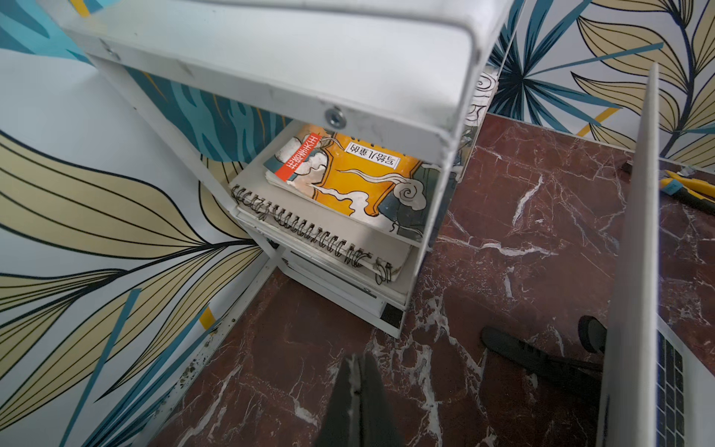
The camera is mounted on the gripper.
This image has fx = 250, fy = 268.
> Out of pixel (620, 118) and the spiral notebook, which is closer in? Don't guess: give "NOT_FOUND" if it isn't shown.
spiral notebook
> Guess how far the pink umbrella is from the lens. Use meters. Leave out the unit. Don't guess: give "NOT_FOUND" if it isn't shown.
NOT_FOUND
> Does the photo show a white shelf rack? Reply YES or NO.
YES
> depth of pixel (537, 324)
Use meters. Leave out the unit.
0.355
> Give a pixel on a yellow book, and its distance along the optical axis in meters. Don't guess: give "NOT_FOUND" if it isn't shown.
(360, 173), 0.244 m
